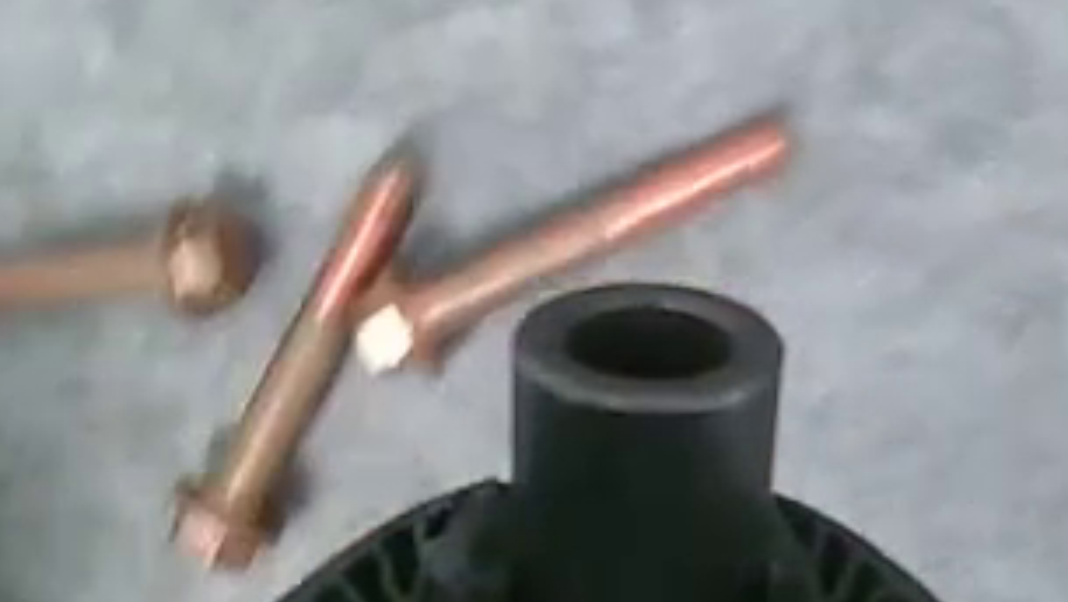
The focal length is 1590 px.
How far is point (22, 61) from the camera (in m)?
0.283
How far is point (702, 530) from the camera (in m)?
0.114
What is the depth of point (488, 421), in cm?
27.5
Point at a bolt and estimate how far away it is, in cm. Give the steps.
Pixel: (222, 523)
Endpoints: (203, 563), (369, 177)
Size in pixels = √((369 − 203)² + (563 − 177)²) = 420 px
Actual size ≈ 7.1 cm
Depth = focal length × actual size ÷ size in pixels = 1590 × 7.1 ÷ 420 = 26.9 cm
